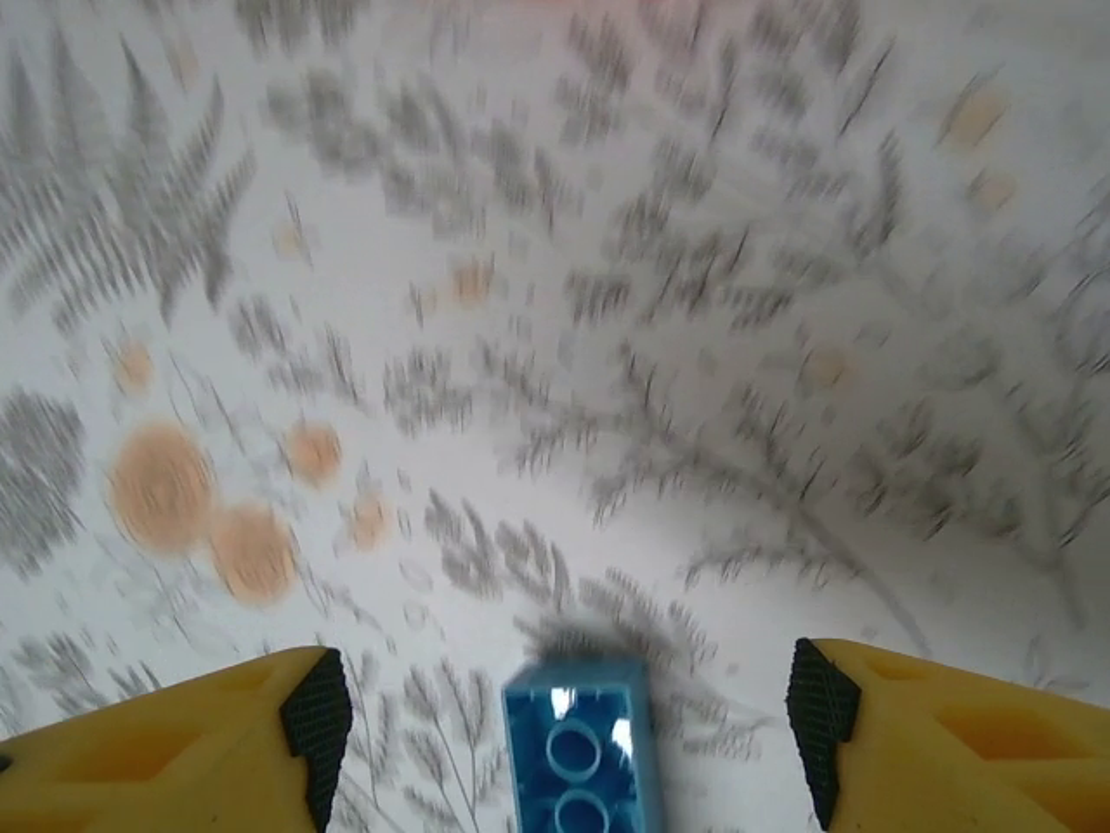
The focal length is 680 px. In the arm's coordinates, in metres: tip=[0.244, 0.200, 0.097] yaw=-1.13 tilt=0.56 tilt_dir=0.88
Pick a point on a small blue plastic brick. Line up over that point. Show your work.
Small blue plastic brick: at (576, 764)
Spot straight below the gripper: (650, 573)
Offset right in the picture ≈ -0.016 m
Offset up in the picture ≈ -0.041 m
Picture right, in the arm's axes = (cos(yaw), sin(yaw)) = (cos(-1.13), sin(-1.13)) = (0.427, -0.904)
Picture up, in the arm's axes = (-sin(yaw), cos(yaw)) = (0.904, 0.427)
Move = offset right × picture right + offset up × picture up = -0.016 × (0.427, -0.904) + (-0.041) × (0.904, 0.427) = (-0.044, -0.003) m
New position = tip + move = (0.244, 0.200) + (-0.044, -0.003) = (0.200, 0.197) m
Distance to move = √((-0.044)² + (-0.003)²) = 0.044 m
Lined up to begin with (within 0.02 m)? 0.044 ≥ 0.02, so no
